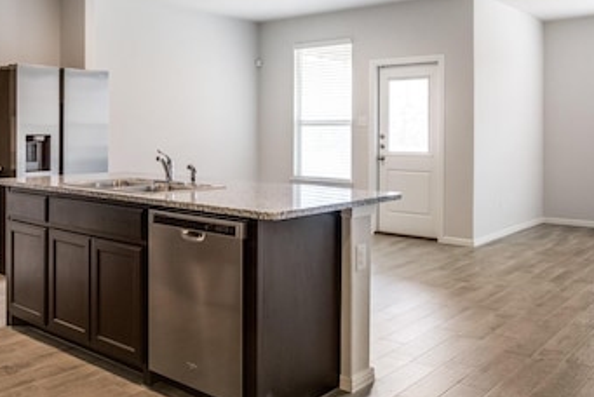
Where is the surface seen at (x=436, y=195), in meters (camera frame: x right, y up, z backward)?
(1.51, 0.05, -6.97)

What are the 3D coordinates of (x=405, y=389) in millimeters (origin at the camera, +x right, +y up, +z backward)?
(505, -895, -3116)

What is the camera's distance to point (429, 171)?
7000 mm

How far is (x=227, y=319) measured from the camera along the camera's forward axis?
8.77ft

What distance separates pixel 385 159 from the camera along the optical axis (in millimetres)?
7382

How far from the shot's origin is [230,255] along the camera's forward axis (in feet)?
8.61

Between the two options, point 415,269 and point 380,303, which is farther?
point 415,269

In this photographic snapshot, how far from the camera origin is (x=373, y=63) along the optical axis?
7311 millimetres

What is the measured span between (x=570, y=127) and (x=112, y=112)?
18.7 ft

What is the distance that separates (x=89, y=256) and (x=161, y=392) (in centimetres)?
79

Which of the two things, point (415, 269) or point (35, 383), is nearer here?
point (35, 383)

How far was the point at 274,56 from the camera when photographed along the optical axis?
26.9 ft

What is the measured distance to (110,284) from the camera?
3.16 meters

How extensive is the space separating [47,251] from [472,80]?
471 centimetres

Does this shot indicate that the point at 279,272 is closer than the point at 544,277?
Yes

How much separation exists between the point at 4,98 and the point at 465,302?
3968 mm

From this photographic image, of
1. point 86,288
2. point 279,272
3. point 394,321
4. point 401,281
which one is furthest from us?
point 401,281

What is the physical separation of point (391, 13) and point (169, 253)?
17.0 ft

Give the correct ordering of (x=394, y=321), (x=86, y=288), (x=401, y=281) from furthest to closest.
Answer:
(x=401, y=281) > (x=394, y=321) > (x=86, y=288)

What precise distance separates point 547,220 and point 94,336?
675 centimetres

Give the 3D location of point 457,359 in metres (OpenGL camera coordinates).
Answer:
(0.85, -0.85, -3.52)

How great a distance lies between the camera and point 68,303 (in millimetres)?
3428

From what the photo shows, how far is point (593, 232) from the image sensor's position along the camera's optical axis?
7763 millimetres
